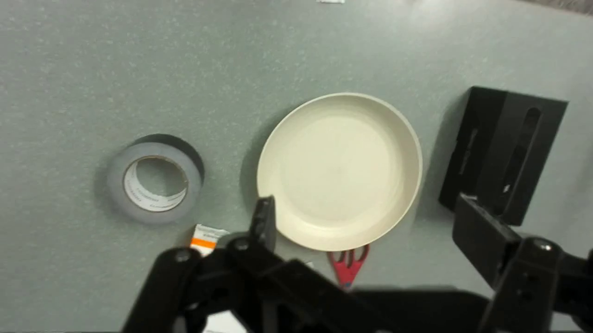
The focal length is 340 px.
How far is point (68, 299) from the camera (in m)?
0.537
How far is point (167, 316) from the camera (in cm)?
8.4
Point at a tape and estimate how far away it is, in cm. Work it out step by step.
Position in the image: (153, 208)
Edges: (138, 221), (170, 135)
Span in pixels = √((170 - 138)² + (221 - 135)²) = 92 px
Physical span ≈ 12.2 cm
Depth = focal length × physical span / span in pixels = 340 × 12.2 / 92 = 45.1 cm
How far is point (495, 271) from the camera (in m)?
0.128
